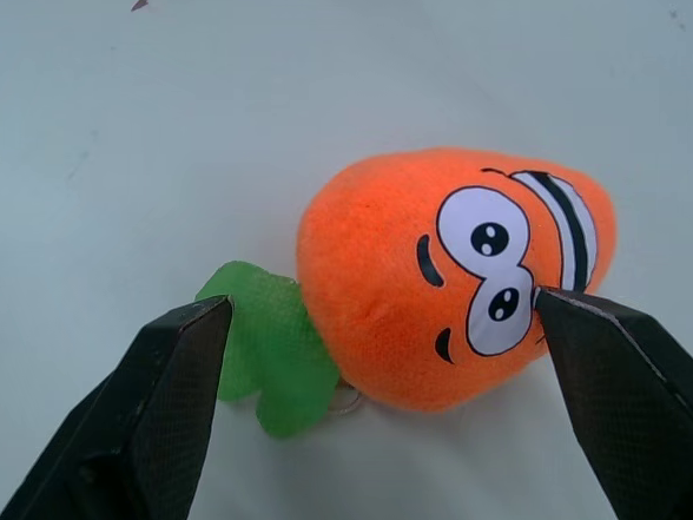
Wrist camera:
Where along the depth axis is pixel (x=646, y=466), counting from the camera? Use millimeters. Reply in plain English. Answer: The estimated depth of pixel (x=646, y=466) from the camera is 68 mm.
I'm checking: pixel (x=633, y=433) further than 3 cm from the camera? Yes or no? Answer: Yes.
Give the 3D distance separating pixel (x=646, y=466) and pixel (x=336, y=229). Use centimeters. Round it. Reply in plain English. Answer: Going straight from pixel (x=646, y=466) to pixel (x=336, y=229) covers 7 cm.
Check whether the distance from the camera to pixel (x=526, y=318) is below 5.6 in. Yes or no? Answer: Yes.
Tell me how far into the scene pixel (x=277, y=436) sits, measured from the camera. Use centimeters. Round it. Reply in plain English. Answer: In this image, the depth of pixel (x=277, y=436) is roughly 12 cm.
